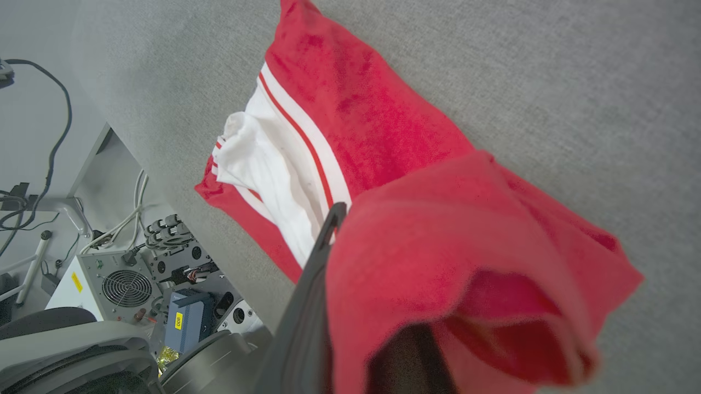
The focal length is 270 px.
[request] From where this photo was taken, how far away is the spot at (261, 209), in cm? A rough figure will do. Don't use digits.
[reply] Twenty centimetres
[request] From where this photo was taken, how far away is the spot at (601, 102), in cm? A rough figure will do. Don't use digits.
[reply] Thirteen centimetres
[request] From where this photo was taken, how far away is the spot at (371, 164), in cm? A rough figure will do. Don't use digits.
[reply] Sixteen centimetres
[request] From where this photo was taken, how far away is the spot at (179, 334), in cm? A rough figure will do. Don't use digits.
[reply] Forty-seven centimetres
[request] From where this photo was taken, how far away is the spot at (98, 21), in cm? A rough figure will do. Don't use digits.
[reply] Thirty-four centimetres
[request] From where this photo was taken, how far away is the spot at (289, 230), in cm? A rough figure will do. Don't use digits.
[reply] Sixteen centimetres
[request] I want to know how far the spot at (98, 21) is from the spot at (601, 102). Report lengths in cm. A rough figure will do. Don't use digits.
[reply] Fifty-four centimetres
[request] Could you estimate how far the spot at (322, 65) is from the camera, in cm? A rough figure will do. Don't use digits.
[reply] Sixteen centimetres
